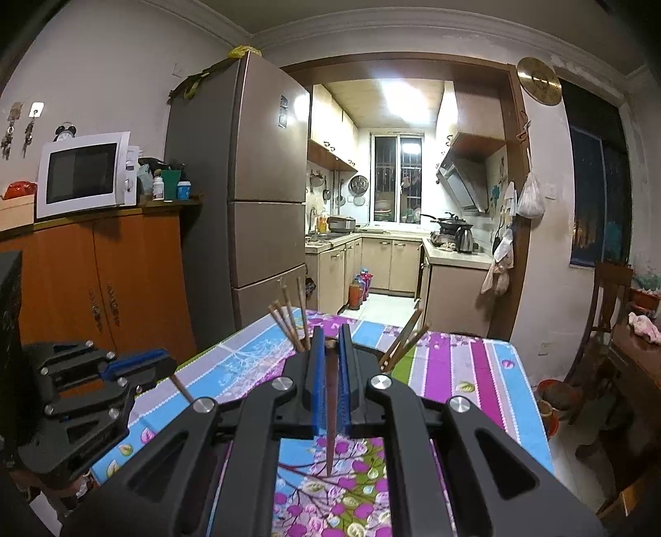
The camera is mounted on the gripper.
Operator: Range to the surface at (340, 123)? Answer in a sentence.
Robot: Measured from the camera, the surface at (340, 123) is 252.9cm away.
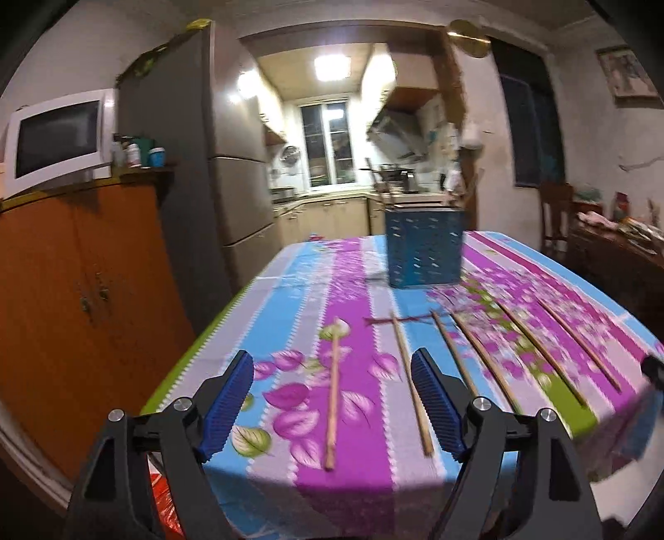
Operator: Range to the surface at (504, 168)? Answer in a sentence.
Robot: Measured from the camera, the surface at (504, 168) is 135.8cm away.
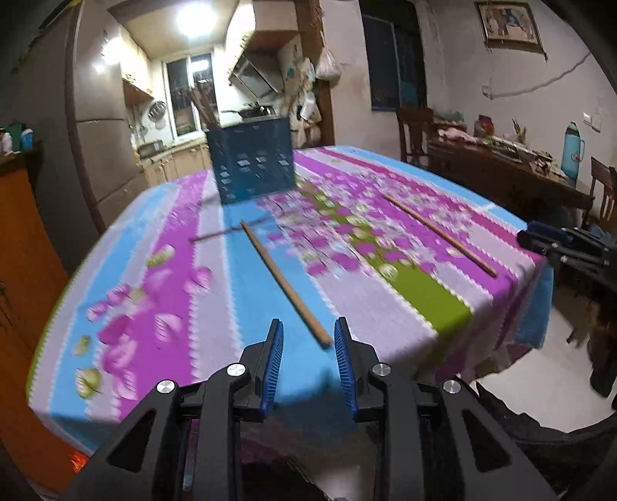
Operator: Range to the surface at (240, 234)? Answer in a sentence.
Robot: Measured from the camera, the surface at (240, 234) is 30.4cm away.
